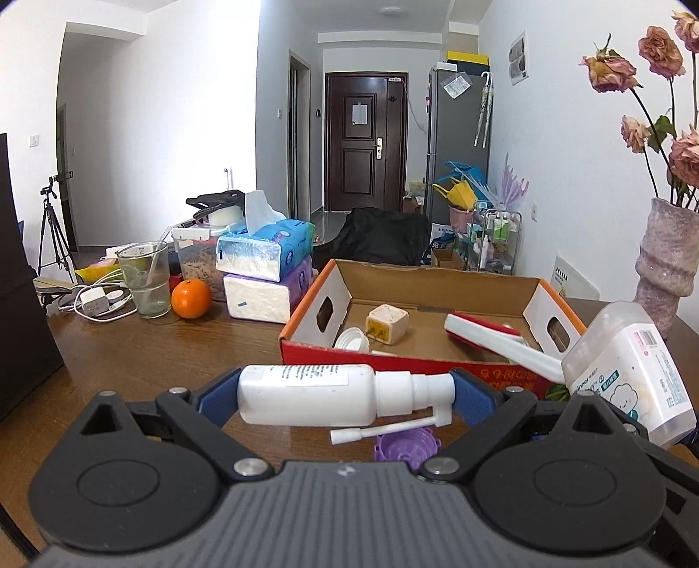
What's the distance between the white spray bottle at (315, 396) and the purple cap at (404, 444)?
16.1 cm
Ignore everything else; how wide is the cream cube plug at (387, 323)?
5.5 cm
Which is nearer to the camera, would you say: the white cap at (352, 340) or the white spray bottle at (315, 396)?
the white spray bottle
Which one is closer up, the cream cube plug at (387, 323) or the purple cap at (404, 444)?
the purple cap
